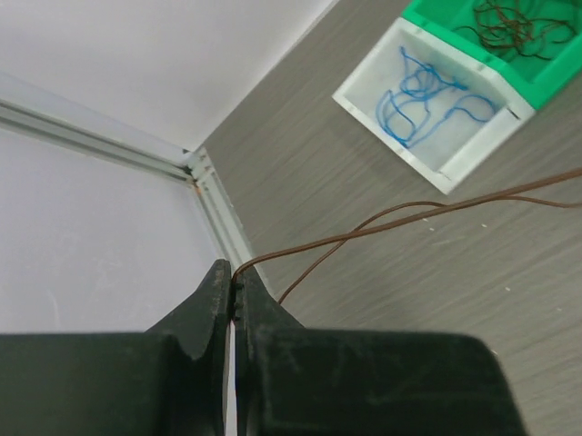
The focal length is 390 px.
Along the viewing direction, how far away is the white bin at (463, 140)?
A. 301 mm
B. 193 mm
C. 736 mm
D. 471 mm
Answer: D. 471 mm
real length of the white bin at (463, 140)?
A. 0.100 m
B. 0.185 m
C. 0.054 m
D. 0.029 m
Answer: B. 0.185 m
